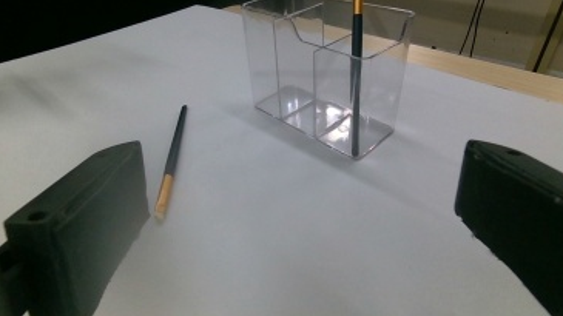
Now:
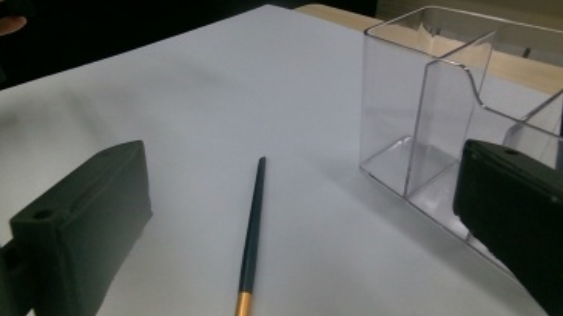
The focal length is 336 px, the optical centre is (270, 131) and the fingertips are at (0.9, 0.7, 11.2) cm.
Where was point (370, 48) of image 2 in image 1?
[247, 20]
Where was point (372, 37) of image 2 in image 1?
[247, 10]
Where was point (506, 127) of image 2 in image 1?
[314, 51]
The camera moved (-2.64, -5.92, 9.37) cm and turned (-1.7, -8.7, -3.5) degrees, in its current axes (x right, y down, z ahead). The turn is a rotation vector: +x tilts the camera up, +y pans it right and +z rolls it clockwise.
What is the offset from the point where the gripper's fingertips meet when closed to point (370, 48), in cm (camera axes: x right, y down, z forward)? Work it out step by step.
Match in image 1: (247, 20)
Lens distortion: small
With the camera's turn undone = (247, 20) rotated by (1.7, 8.7, 3.5) degrees = (305, 9)
Parallax in x = 305 - 370 = -65 px
Pixels from centre = 305 - 270 = 35 px
Depth = (focal length × move right - pixels from centre × move ahead) / parallax = (336 × (-2.64) - 35 × 9.37) / (-65) = (-887.04 - 327.95) / (-65) = -1214.99 / (-65) = 18.7 cm
Right of the camera = (x - centre x) × depth / focal length = (370 - 270) × 18.7 / 336 = 5.6 cm
Down from the camera = (y - centre y) × depth / focal length = (48 - 131) × 18.7 / 336 = -4.6 cm
From the fingertips = (right, down, depth) - fingertips = (5.6, -4.6, 18.7) - (0.9, 0.7, 11.2) = (4.7, -5.3, 7.5) cm
Between the fingers? no
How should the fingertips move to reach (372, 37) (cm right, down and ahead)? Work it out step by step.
Match in image 1: (247, 10)
Lens distortion: small
With the camera's turn undone = (247, 10) rotated by (1.7, 8.7, 3.5) degrees = (306, -1)
Parallax in x = 306 - 372 = -66 px
Pixels from centre = 306 - 270 = 36 px
Depth = (focal length × move right - pixels from centre × move ahead) / parallax = (336 × (-2.64) - 36 × 9.37) / (-66) = (-887.04 - 337.32) / (-66) = -1224.36 / (-66) = 18.6 cm
Right of the camera = (x - centre x) × depth / focal length = (372 - 270) × 18.6 / 336 = 5.6 cm
Down from the camera = (y - centre y) × depth / focal length = (37 - 131) × 18.6 / 336 = -5.2 cm
From the fingertips = (right, down, depth) - fingertips = (5.6, -5.2, 18.6) - (0.9, 0.7, 11.2) = (4.7, -5.9, 7.4) cm
Between the fingers? no
